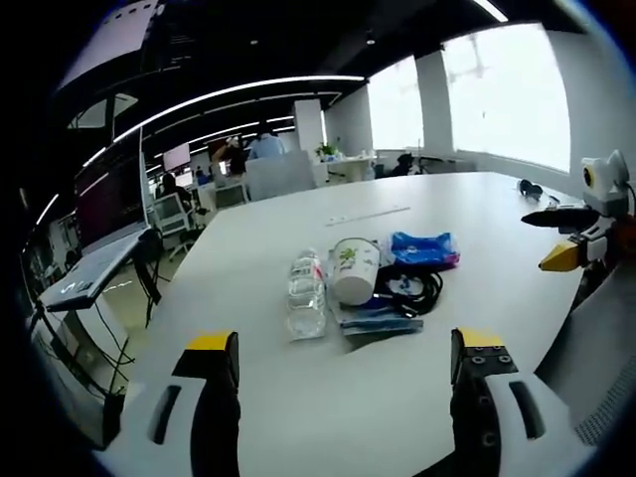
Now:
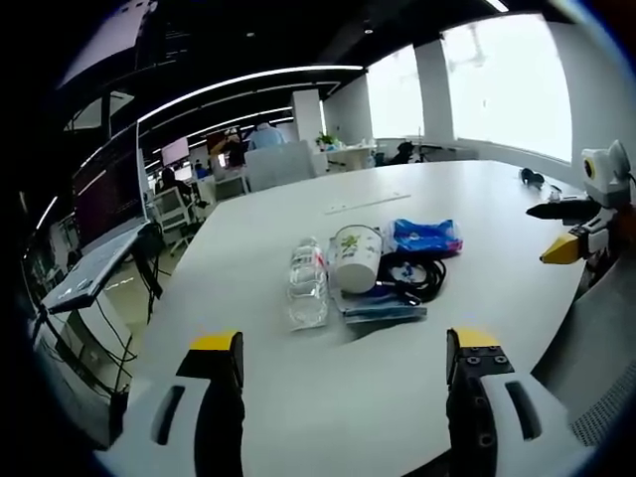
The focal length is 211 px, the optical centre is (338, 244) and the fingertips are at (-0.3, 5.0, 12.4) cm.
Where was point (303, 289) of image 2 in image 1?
[301, 301]
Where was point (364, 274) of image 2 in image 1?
[361, 287]
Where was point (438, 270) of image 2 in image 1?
[435, 283]
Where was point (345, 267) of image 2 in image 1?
[343, 280]
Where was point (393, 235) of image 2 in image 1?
[390, 248]
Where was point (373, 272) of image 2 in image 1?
[370, 285]
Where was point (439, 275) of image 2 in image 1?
[436, 288]
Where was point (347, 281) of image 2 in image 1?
[344, 294]
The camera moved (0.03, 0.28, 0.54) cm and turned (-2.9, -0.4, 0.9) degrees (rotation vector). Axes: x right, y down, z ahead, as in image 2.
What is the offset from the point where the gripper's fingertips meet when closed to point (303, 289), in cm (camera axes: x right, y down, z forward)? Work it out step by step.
Same point in image 1: (301, 301)
Lens distortion: small
Without the rotation = (301, 301) rotated by (2.9, 0.4, -0.9) degrees = (304, 290)
Shift in x = 304 − 303 = 1 px, too small to triangulate
Depth ≈ 25.5 cm
Right of the camera ≈ -4.3 cm
Down from the camera ≈ 5.6 cm
Offset = (right, down, depth) − fingertips = (-4.3, 5.6, 25.5) − (-0.3, 5.0, 12.4) = (-4.0, 0.6, 13.1) cm
Would the fingertips close on that exact spot? no
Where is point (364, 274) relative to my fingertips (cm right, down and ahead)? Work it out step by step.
Same point in image 1: (361, 287)
Lens distortion: small
Without the rotation = (361, 287) rotated by (2.9, 0.4, -0.9) degrees = (363, 276)
Shift in y = 276 − 274 = 2 px, too small to triangulate
Depth ≈ 25.6 cm
Right of the camera = (x − centre x) × depth ÷ focal length = (364 − 338) × 25.6 ÷ 211 = 3.2 cm
Down from the camera = (y − centre y) × depth ÷ focal length = (274 − 244) × 25.6 ÷ 211 = 3.6 cm
Offset = (right, down, depth) − fingertips = (3.2, 3.6, 25.6) − (-0.3, 5.0, 12.4) = (3.5, -1.4, 13.2) cm
Would the fingertips close on that exact spot? no
